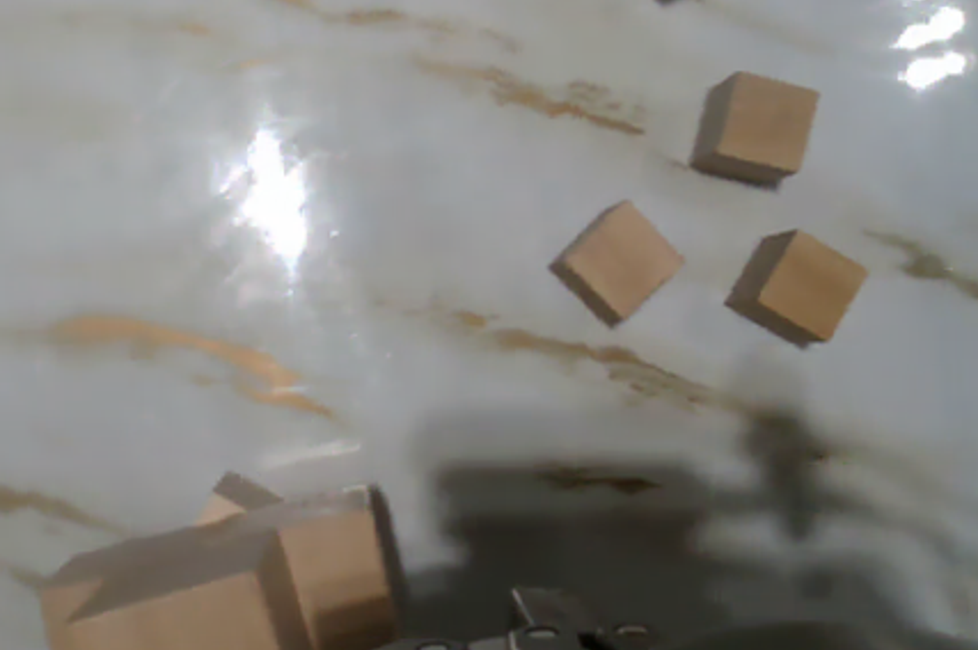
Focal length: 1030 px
Toward which side of the frame must the cube at pixel (802, 280) be moved to get to the tiny tan block at pixel (237, 497)? Say left or right. left
Compared to the tiny tan block at pixel (237, 497), which way vertically is the cube at pixel (802, 280) in the image, down or up? up
Is the width of the cube at pixel (802, 280) larger than 20 mm? Reply YES or NO. YES
